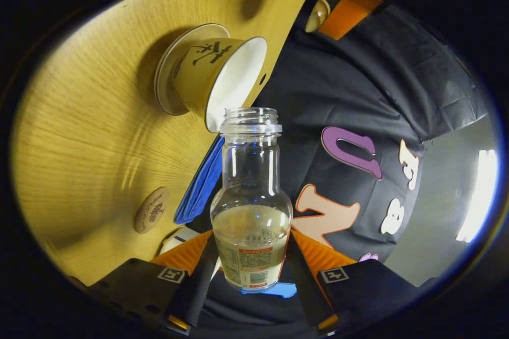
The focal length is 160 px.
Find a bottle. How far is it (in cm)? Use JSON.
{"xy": [251, 213], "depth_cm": 9.3}
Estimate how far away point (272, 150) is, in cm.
9.7
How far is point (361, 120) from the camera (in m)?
0.705
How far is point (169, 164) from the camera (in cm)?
22.6
